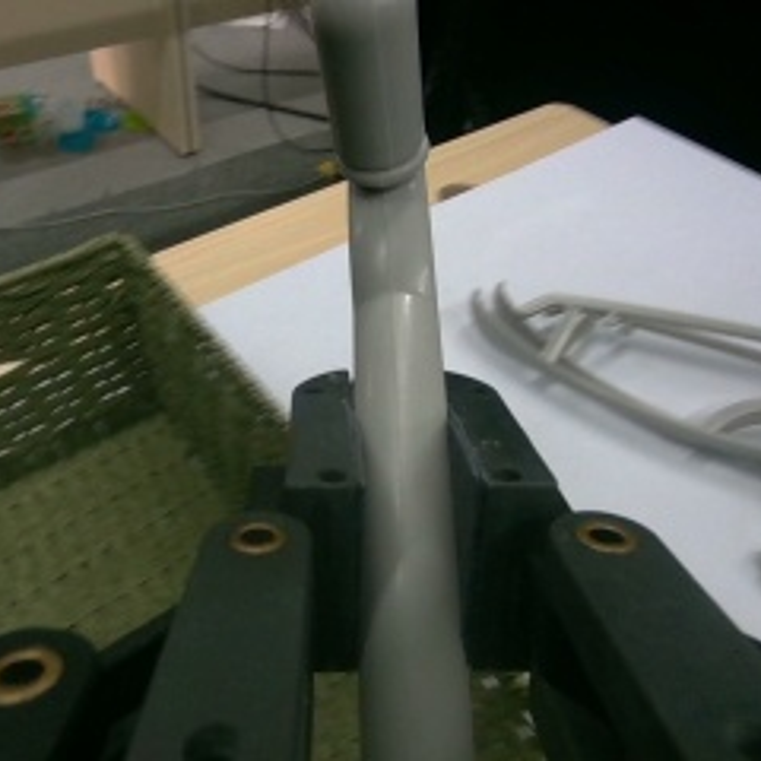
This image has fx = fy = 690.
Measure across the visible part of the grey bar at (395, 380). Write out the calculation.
Real size ~ 1.4 cm
Opposite edges: (354, 383), (442, 377)
Apparent size = sqrt((442 - 354)**2 + (383 - 377)**2) = 88 px
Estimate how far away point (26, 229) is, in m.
1.698
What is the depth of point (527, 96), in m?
1.394
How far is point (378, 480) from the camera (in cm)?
9.3
